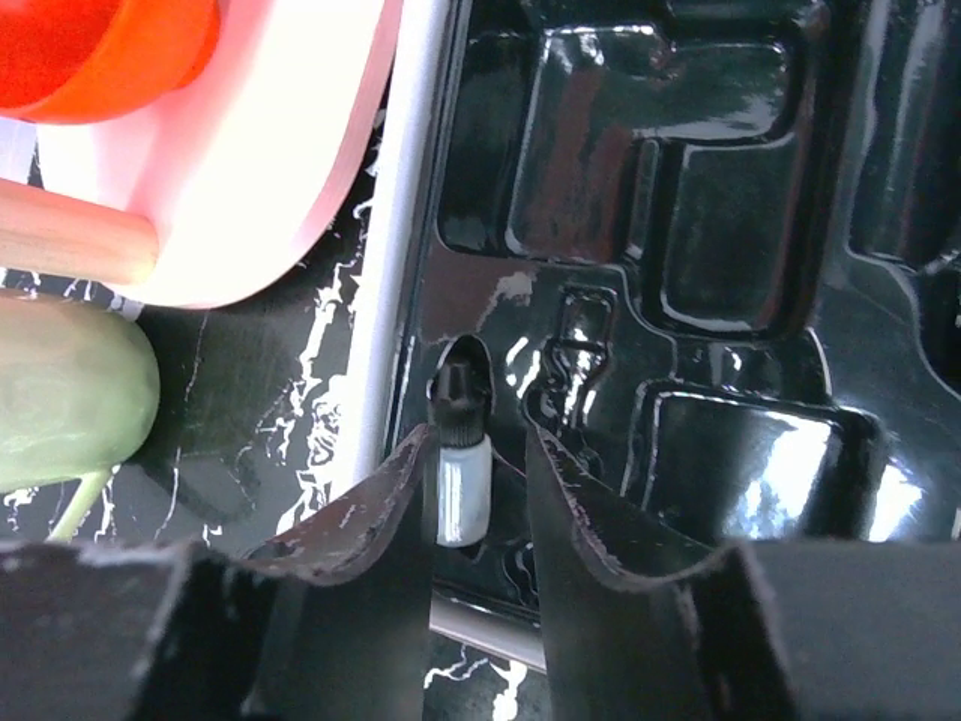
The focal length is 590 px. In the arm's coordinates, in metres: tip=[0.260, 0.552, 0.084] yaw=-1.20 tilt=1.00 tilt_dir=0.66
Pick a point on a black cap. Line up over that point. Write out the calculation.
Black cap: pixel (458, 404)
Where the gripper would land: (500, 440)
Gap right in the image: about -0.011 m
Gap up in the image: about 0.010 m
Image right, in the arm's axes = (cos(yaw), sin(yaw)) = (cos(-1.20), sin(-1.20)) = (0.362, -0.932)
Image up, in the arm's axes = (-sin(yaw), cos(yaw)) = (0.932, 0.362)
Move = gap right * image right + gap up * image up = -0.011 * (0.362, -0.932) + 0.010 * (0.932, 0.362) = (0.005, 0.014) m
New position = tip + move = (0.260, 0.552) + (0.005, 0.014) = (0.265, 0.566) m
Length of the move = sqrt(0.005^2 + 0.014^2) = 0.015 m
Lined up already (within 0.02 m)? 0.015 < 0.02, so yes
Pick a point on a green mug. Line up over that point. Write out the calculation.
Green mug: pixel (78, 367)
Where the gripper would land: (500, 440)
Gap right in the image: about -0.192 m
Gap up in the image: about 0.027 m
Image right, in the arm's axes = (cos(yaw), sin(yaw)) = (cos(-1.20), sin(-1.20)) = (0.362, -0.932)
Image up, in the arm's axes = (-sin(yaw), cos(yaw)) = (0.932, 0.362)
Move = gap right * image right + gap up * image up = -0.192 * (0.362, -0.932) + 0.027 * (0.932, 0.362) = (-0.044, 0.189) m
New position = tip + move = (0.260, 0.552) + (-0.044, 0.189) = (0.216, 0.741) m
Length of the move = sqrt((-0.044)^2 + 0.189^2) = 0.194 m
Lined up already (within 0.02 m)? 0.194 >= 0.02, so no
